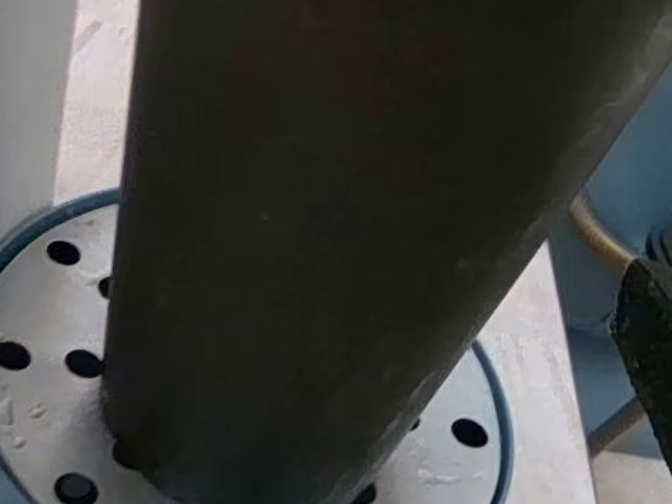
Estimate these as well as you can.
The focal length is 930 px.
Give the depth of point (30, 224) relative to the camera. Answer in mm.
about 211 mm
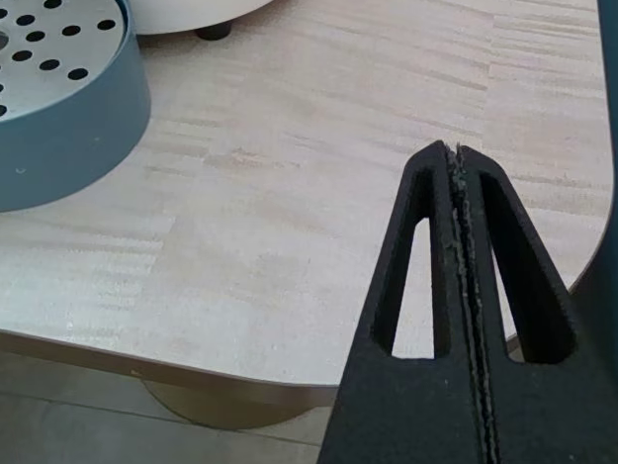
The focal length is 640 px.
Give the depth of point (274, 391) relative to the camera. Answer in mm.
about 243 mm
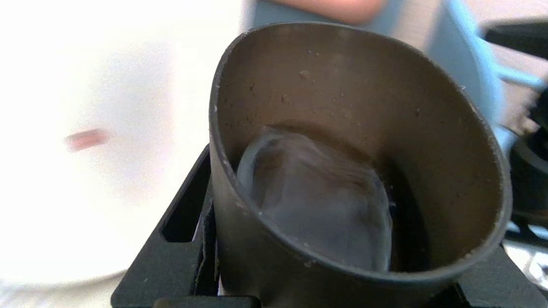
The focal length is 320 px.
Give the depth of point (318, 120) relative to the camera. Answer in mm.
about 119 mm
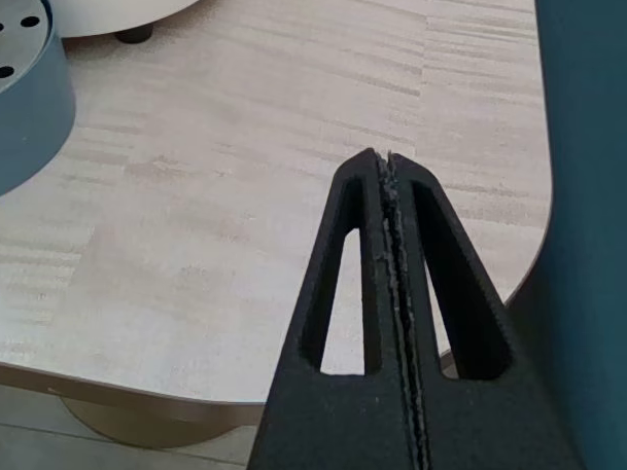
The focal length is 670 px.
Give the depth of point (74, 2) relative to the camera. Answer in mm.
about 321 mm
